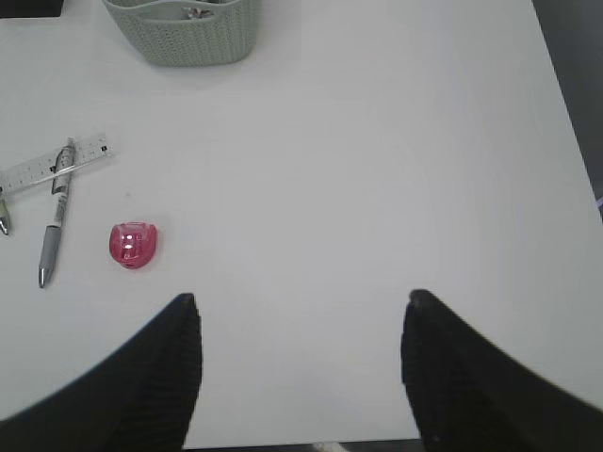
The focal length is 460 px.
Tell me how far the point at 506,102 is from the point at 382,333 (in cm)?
27.7

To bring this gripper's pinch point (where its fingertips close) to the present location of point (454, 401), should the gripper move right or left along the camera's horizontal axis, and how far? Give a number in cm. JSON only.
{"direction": "right", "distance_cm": 2.9}

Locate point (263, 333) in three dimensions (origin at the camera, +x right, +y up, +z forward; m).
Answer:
(-0.034, -0.107, 0.393)

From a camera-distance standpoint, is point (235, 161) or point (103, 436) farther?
point (235, 161)

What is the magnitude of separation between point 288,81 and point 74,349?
12.89 inches

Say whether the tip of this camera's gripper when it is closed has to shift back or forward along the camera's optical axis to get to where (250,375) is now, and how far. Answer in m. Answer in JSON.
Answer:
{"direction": "forward", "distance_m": 0.259}

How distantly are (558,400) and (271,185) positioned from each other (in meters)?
0.386

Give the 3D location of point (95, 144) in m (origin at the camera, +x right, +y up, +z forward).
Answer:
(-0.205, 0.063, 0.460)

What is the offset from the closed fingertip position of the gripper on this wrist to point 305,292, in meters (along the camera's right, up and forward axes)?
(0.003, -0.049, 0.286)

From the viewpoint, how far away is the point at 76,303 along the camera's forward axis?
1.324ft

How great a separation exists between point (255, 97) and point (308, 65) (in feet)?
0.230

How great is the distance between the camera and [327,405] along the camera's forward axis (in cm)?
37.2

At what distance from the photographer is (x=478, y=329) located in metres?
0.394

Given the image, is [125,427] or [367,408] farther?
[367,408]

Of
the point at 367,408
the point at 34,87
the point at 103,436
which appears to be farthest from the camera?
the point at 34,87

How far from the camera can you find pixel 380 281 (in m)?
0.410

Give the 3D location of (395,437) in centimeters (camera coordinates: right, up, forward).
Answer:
(7.2, -17.9, 36.3)

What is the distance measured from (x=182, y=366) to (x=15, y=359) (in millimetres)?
366

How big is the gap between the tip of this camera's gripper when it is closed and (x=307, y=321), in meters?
0.285

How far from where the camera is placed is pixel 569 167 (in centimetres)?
45.5

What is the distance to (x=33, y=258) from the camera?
1.376 feet

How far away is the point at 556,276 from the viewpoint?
41.2 centimetres

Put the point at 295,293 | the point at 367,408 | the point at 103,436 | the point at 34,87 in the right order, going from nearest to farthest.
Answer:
the point at 103,436 < the point at 367,408 < the point at 295,293 < the point at 34,87

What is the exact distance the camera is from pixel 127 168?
0.456m

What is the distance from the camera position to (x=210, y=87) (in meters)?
0.496

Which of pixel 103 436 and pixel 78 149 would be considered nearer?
pixel 103 436

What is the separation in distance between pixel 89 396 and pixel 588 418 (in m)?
0.074
